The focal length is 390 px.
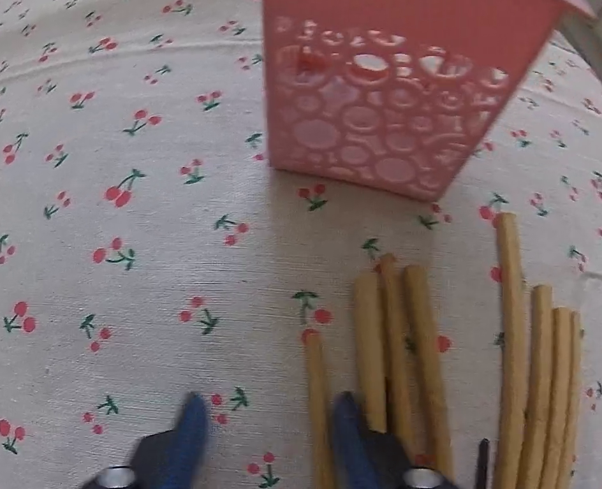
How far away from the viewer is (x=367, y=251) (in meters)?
0.143

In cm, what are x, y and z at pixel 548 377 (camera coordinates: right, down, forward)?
(9.8, 4.7, 12.5)

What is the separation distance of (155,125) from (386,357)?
0.441 feet

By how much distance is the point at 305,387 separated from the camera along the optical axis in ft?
0.399

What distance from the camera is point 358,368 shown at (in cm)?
12.5

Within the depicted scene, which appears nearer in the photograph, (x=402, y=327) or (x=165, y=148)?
(x=402, y=327)

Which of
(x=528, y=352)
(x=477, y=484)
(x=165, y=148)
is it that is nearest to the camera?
(x=477, y=484)

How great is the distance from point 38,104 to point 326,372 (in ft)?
0.640

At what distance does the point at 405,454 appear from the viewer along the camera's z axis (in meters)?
0.085

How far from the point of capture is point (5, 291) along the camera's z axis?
12.7cm

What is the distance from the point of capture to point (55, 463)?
103 mm

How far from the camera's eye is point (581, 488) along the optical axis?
109 millimetres

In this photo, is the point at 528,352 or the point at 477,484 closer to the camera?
the point at 477,484

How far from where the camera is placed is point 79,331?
0.123 m

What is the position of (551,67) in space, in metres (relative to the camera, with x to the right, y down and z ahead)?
(0.173, -0.130, 0.213)

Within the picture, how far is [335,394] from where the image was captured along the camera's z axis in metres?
0.121

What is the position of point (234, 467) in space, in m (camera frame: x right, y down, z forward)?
(-0.020, 0.070, 0.109)

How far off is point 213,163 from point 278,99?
1.89 inches

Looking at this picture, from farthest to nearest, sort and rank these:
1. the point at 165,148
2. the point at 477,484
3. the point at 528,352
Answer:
the point at 165,148, the point at 528,352, the point at 477,484

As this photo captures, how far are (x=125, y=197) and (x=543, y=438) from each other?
0.188m

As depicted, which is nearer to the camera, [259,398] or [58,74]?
[259,398]

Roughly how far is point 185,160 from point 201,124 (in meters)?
0.020
